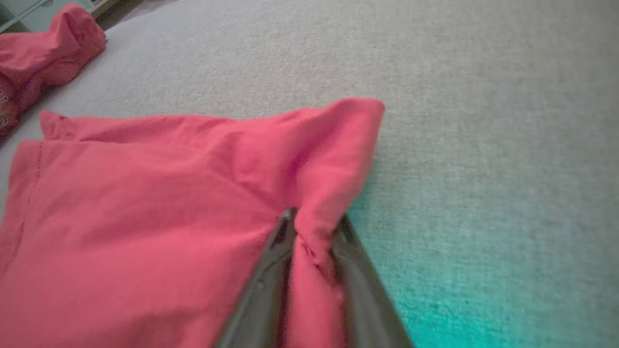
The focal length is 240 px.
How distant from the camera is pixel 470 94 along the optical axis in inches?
4.41

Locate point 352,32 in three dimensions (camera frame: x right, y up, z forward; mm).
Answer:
(29, 109, 159)

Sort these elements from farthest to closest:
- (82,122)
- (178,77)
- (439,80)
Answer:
(178,77), (82,122), (439,80)

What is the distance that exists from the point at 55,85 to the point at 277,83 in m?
0.310

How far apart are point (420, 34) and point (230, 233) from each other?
0.512ft

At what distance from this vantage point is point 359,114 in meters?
0.097

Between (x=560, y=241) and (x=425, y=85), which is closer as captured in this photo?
(x=560, y=241)

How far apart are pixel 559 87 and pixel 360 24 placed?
0.119 metres

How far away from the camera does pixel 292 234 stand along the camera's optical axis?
0.277 feet

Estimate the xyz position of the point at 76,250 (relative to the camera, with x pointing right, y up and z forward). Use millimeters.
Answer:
(-104, -25, 103)

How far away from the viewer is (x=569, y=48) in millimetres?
112

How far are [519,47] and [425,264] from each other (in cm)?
12.7

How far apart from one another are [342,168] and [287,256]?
1.55 inches

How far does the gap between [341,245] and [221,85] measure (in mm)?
146

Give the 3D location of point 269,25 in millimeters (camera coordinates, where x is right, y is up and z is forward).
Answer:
(-33, 138, 193)

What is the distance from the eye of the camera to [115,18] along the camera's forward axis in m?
1.799

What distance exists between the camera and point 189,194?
0.104m

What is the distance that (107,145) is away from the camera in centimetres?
13.1

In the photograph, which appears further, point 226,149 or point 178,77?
point 178,77

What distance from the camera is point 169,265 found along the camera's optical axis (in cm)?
9.2

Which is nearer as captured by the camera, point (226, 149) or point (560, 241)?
point (560, 241)

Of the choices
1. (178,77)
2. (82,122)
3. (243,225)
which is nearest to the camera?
(243,225)

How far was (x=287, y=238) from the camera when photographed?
0.083 meters
